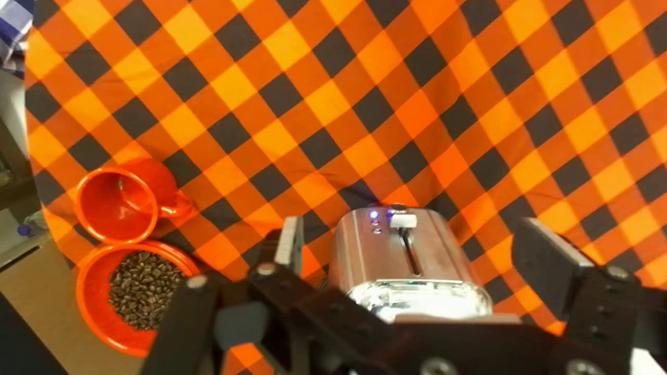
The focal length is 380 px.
Question: Could you estimate how far the switch located at (404, 221) is from the camera in centimetres? Number only.
Answer: 45.6

Question: What is the depth value of the spot at pixel (20, 216) in centimetres? Number only.
Answer: 104.3

Question: Report the depth value at the spot at pixel (622, 234). Answer in centimetres. Number only.
Answer: 54.1

Question: What's the length of the vector from the spot at pixel (490, 164) to the switch located at (404, 221) in centimetres? Number only.
Answer: 15.1

Question: So how far away from us is the spot at pixel (490, 164) in this picture in centimetres? Number only.
Answer: 50.7

Question: If I'm looking through this camera, how far away is the spot at pixel (515, 92) in centimetres? Number only.
Answer: 47.6

Question: Compute the depth of the spot at pixel (338, 52) in camera coordinates. Answer in centimetres. Number only.
Answer: 46.1

Question: How far is it from the spot at pixel (288, 33) over to the spot at pixel (622, 234) in centimetres? Number only.
Answer: 53.3

